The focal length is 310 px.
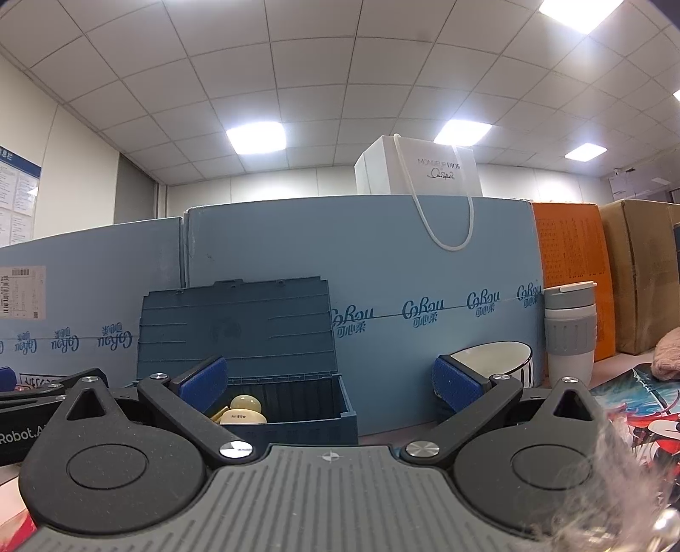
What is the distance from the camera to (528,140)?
129.14 inches

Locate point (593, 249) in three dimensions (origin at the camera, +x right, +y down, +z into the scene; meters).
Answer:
(0.469, -0.057, 0.412)

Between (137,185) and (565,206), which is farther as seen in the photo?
(137,185)

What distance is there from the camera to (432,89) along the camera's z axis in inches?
94.50

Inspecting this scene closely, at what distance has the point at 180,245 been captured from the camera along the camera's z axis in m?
0.339

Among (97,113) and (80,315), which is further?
(97,113)

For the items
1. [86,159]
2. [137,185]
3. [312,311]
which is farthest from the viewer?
[137,185]

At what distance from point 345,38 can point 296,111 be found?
1.067 meters

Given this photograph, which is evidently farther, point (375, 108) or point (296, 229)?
point (375, 108)

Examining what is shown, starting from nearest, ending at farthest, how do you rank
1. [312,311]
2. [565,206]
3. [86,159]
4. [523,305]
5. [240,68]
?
[312,311] < [523,305] < [565,206] < [240,68] < [86,159]

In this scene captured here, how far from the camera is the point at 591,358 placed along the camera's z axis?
30.4 centimetres

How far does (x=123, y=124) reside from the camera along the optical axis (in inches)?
90.00

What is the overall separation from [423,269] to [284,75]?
2453 mm

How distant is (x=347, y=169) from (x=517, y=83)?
249.1cm

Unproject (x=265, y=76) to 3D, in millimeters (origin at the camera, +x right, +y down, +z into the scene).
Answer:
(-493, -1635, 2109)

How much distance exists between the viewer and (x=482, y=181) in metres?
4.100

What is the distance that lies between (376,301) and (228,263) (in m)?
0.163

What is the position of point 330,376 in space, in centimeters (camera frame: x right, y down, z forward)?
(0.2, 8.4, 27.4)

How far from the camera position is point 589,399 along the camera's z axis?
0.062m

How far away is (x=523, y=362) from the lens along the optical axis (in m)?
0.251

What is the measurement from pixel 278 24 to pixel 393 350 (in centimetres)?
215.8

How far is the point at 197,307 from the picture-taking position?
302 mm

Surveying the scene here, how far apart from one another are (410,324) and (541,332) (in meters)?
0.214
